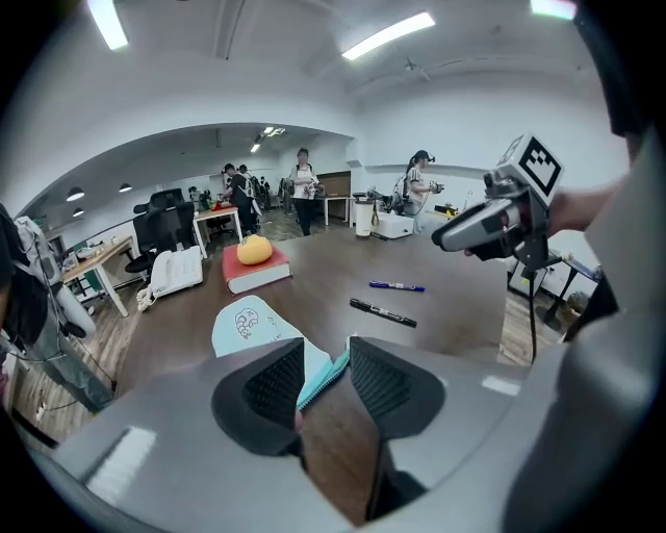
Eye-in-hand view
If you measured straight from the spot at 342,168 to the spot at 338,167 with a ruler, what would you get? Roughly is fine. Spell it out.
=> Fifteen centimetres.
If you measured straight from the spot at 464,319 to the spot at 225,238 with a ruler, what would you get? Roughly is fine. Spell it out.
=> Four hundred twelve centimetres.
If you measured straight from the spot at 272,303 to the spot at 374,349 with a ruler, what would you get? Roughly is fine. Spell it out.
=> Thirty centimetres.
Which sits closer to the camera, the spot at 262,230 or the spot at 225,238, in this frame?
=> The spot at 225,238.
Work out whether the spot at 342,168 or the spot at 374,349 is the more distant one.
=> The spot at 342,168.
